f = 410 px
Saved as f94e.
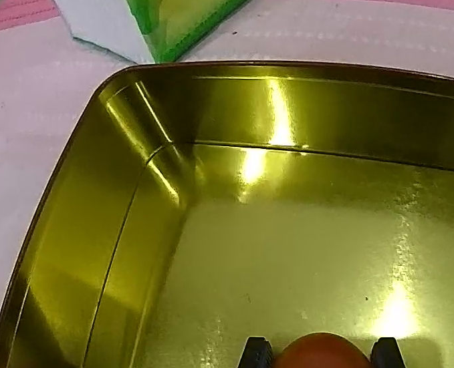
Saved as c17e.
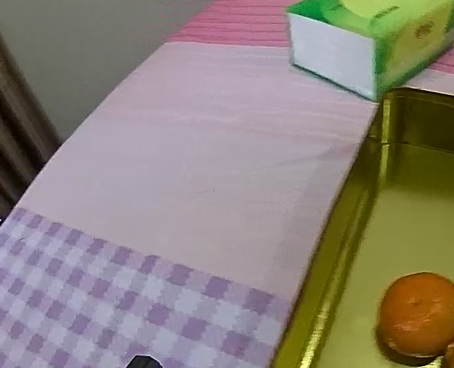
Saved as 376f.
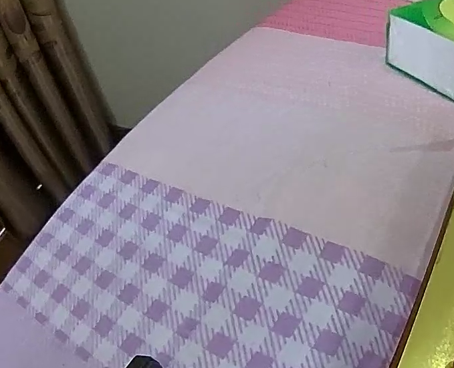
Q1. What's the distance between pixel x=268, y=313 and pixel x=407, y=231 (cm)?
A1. 10 cm

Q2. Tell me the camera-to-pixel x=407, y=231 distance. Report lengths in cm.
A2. 23 cm

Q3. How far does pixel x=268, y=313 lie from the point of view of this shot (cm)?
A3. 22 cm

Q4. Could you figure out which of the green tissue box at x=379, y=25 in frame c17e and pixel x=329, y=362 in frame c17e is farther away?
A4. the green tissue box at x=379, y=25 in frame c17e

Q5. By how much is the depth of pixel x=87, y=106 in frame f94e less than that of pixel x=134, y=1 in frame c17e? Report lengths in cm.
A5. 50 cm

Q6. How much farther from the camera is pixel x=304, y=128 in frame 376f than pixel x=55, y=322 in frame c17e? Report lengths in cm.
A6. 8 cm

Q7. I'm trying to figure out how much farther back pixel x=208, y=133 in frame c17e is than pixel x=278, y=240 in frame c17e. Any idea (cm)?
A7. 9 cm

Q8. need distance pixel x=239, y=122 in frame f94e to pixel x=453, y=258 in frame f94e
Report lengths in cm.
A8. 9 cm

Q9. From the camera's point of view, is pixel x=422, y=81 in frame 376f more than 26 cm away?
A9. yes

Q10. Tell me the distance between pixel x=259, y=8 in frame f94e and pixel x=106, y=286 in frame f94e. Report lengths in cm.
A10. 16 cm

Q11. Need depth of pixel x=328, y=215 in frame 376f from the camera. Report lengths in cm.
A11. 26 cm

